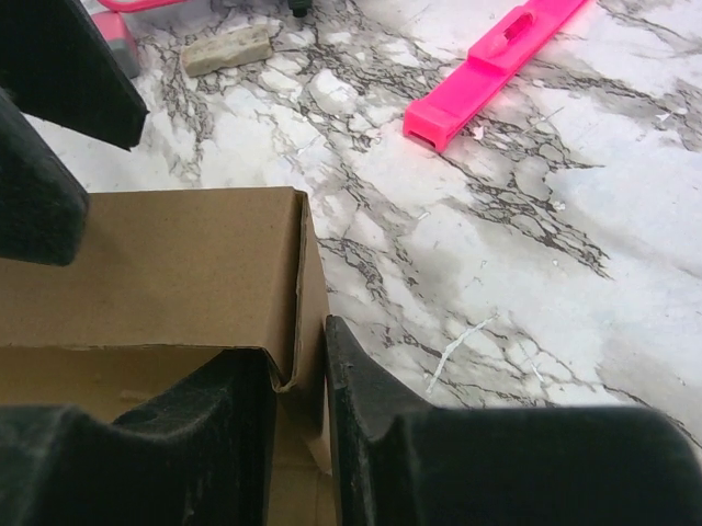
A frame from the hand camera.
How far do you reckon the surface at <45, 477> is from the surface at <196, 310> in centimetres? 6.5cm
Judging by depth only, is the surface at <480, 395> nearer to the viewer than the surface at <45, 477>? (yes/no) No
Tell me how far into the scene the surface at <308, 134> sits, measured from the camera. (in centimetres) 25.4cm
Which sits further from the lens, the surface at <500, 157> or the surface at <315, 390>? The surface at <500, 157>
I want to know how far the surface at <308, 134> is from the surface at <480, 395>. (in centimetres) 15.6cm
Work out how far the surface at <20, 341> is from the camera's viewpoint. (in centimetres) 9.3cm
